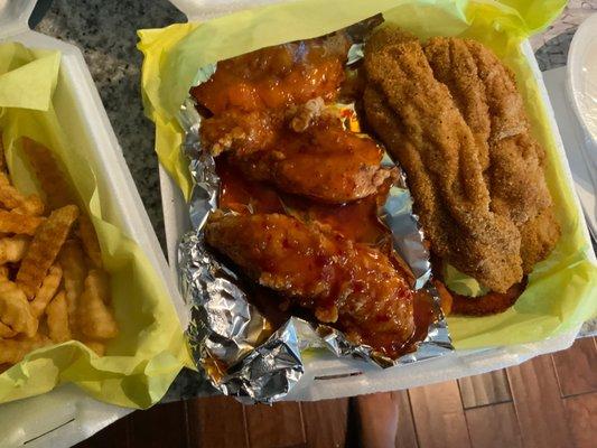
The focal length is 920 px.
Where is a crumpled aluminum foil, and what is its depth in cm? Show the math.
Location: (242, 326)
Endpoints: (178, 249), (444, 353)
Span in the image = sqrt((444 - 178)^2 + (353 - 249)^2) = 286 px
Actual span ≈ 14.4 cm
Depth = focal length * actual span / span in the image = 920 * 14.4 / 286 = 46.3 cm
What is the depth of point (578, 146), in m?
0.520
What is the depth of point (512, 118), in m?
0.477
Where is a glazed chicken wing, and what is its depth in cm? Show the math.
Location: (322, 274)
Endpoints: (212, 218), (413, 324)
Span in the image = sqrt((413 - 212)^2 + (324 - 218)^2) = 227 px
Actual span ≈ 11.4 cm
Depth = focal length * actual span / span in the image = 920 * 11.4 / 227 = 46.2 cm
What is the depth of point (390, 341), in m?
0.471
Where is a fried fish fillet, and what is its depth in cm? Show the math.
Location: (438, 160)
Endpoints: (375, 33), (503, 290)
Span in the image = sqrt((503 - 375)^2 + (290 - 33)^2) = 287 px
Actual span ≈ 14.9 cm
Depth = focal length * actual span / span in the image = 920 * 14.9 / 287 = 47.8 cm
